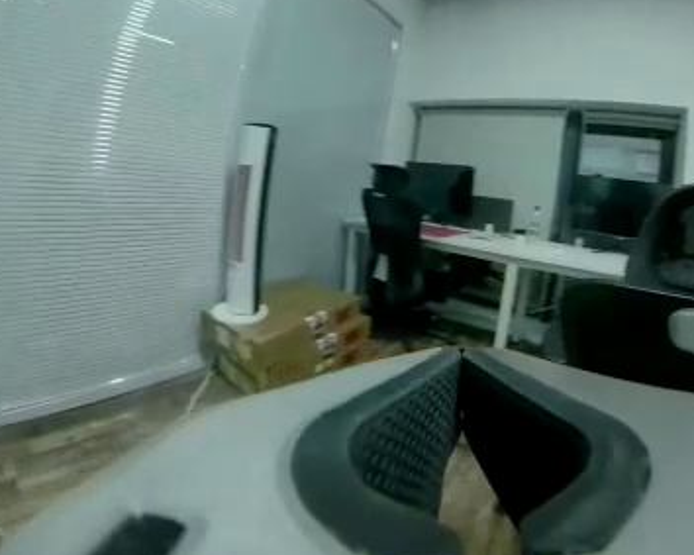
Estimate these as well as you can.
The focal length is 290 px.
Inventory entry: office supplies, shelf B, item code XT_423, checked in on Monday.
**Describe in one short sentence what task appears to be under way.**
No clear task is visible, as the gripper does not appear to be handling anything.

**From the surface at <400, 236>, how far is the surface at <493, 79>?**
~1.43 m

**Tell me the distance between the surface at <420, 220> and the white tower fan located at <251, 224>.**
~0.82 m

**How far is the white tower fan located at <251, 224> from where the picture was taken?**
~1.28 m

**please estimate depth for the surface at <508, 8>**
~1.42 m

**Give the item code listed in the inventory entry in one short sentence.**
The item code is XT_423.

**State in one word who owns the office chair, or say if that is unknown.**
Unknown

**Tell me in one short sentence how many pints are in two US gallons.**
There are 16 US pints in two US gallons.

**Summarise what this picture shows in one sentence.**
A gripper is seen in an office with a white tower fan on cardboard boxes, a wall with blinds, black chairs and a white desk with a monitor.

